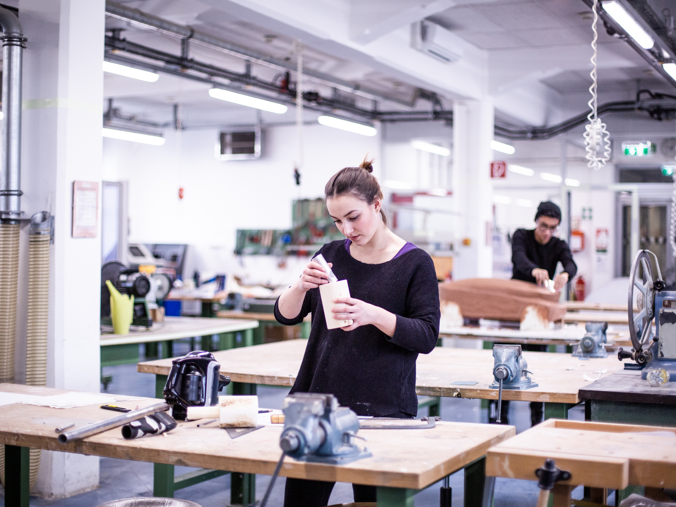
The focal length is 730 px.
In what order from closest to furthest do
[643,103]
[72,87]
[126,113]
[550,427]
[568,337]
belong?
1. [550,427]
2. [72,87]
3. [568,337]
4. [643,103]
5. [126,113]

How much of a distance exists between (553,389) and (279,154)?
33.8ft

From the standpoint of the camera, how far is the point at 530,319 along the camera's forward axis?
5356 mm

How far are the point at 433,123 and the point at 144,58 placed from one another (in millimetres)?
5098

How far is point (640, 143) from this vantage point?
8.41 metres

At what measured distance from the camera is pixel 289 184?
12729mm

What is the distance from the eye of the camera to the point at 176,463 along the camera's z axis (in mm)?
1895

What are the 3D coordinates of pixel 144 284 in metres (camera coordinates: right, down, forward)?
(-1.34, 0.21, 5.08)

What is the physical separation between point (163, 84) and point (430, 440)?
9234 millimetres

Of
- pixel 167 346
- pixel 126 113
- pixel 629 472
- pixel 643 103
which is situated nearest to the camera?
pixel 629 472

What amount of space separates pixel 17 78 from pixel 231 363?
6.23 ft

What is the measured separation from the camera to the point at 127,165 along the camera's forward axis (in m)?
13.8

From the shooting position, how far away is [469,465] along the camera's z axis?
201 cm

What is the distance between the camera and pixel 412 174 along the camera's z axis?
13.2 m

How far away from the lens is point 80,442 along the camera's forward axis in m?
2.01

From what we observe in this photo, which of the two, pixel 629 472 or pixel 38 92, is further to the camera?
pixel 38 92

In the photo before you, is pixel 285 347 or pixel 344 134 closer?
pixel 285 347

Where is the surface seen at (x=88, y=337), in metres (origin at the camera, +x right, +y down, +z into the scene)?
(-1.38, 0.46, 4.05)

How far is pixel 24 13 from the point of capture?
4019mm

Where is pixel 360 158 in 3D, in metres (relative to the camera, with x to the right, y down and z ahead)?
(0.38, -1.58, 12.16)

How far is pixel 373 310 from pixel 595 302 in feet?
33.0

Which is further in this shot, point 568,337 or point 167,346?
point 167,346

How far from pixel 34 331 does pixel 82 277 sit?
0.38 metres
